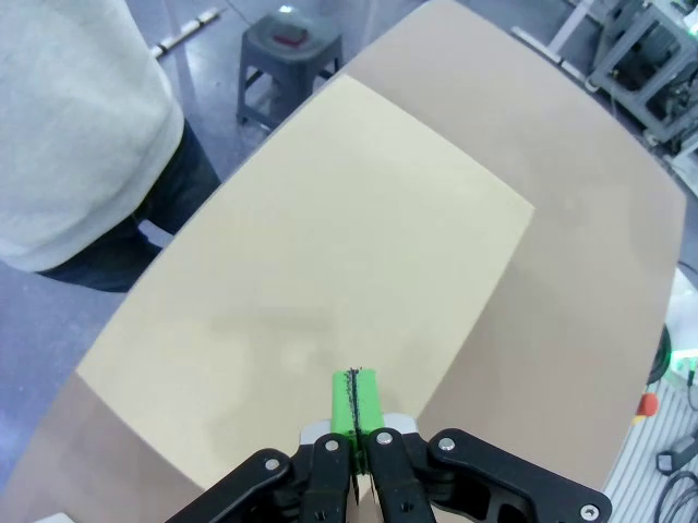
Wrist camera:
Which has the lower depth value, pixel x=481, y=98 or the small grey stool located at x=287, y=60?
The closer one is pixel x=481, y=98.
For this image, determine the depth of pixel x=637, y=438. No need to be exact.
53 cm from the camera.
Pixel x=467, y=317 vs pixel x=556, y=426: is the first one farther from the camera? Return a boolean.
False
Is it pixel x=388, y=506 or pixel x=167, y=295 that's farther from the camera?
My answer is pixel x=167, y=295.
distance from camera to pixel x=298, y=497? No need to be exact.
Roughly 9 cm from the viewpoint.
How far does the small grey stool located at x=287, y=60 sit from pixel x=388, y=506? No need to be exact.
Straight line: 120 cm.
